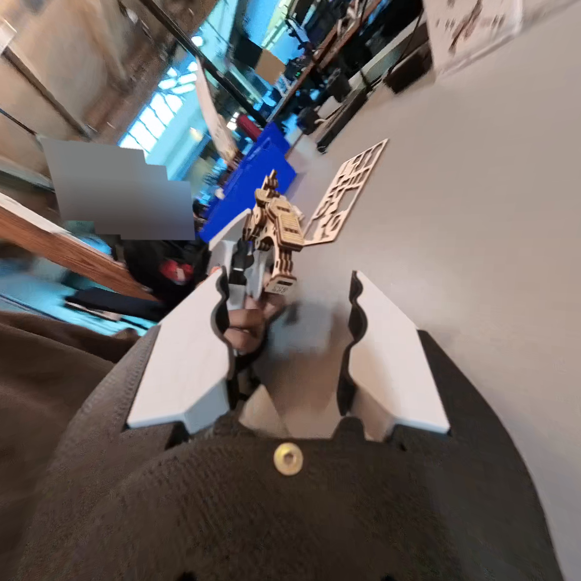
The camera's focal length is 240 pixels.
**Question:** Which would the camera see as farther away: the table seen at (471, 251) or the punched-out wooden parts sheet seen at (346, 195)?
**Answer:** That would be the punched-out wooden parts sheet.

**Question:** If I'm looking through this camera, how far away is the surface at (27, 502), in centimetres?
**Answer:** The surface at (27, 502) sits about 16.8cm away.

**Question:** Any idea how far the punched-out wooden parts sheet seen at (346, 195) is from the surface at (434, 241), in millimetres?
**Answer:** Around 188mm, point to point.

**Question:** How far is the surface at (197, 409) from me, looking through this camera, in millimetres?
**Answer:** It's roughly 64mm from the lens.

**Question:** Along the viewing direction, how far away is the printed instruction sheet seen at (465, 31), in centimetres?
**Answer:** I'd estimate 26.3cm.

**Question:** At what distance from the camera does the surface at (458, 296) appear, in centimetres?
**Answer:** Somewhere near 14.5cm.

